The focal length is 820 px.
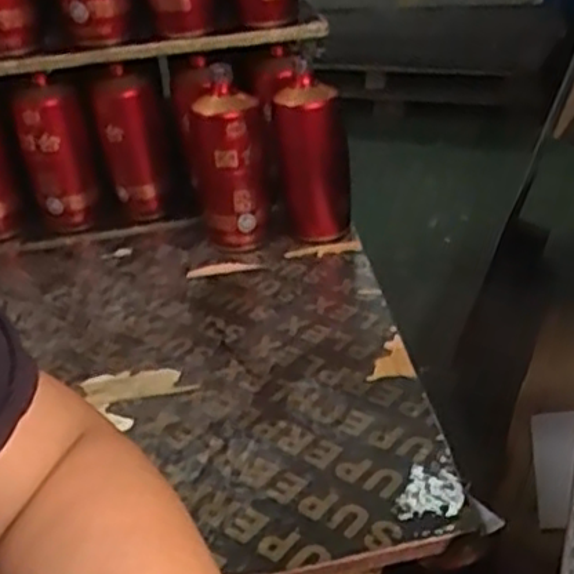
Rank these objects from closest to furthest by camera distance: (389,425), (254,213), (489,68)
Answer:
(389,425) → (254,213) → (489,68)

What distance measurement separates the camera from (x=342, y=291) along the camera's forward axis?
88.5cm

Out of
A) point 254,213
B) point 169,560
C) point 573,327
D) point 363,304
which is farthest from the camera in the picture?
point 573,327

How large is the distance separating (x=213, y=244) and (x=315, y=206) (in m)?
0.13

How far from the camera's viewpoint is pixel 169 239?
3.611 feet

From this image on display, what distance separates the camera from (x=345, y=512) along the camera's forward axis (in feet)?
1.94

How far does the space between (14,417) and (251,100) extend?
743 millimetres

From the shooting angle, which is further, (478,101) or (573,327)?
(478,101)

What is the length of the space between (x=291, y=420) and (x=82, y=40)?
573mm

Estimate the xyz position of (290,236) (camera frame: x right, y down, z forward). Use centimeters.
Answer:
(0.6, -6.2, 103.7)

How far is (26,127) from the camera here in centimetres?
107.1

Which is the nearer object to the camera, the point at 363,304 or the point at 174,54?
the point at 363,304

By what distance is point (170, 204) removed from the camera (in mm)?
1138

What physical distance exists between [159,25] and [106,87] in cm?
11.0

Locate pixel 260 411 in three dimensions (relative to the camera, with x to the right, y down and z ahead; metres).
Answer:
(-0.023, 0.109, 0.716)

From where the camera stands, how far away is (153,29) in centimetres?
101.8

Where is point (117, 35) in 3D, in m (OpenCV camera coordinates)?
(-0.195, -0.295, 1.019)

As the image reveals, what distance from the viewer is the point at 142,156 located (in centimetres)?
110.5

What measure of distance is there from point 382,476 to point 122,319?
38.7 centimetres

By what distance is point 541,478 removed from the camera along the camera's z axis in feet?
3.76

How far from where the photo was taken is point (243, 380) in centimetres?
77.2

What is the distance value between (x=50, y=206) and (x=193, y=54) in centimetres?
26.8
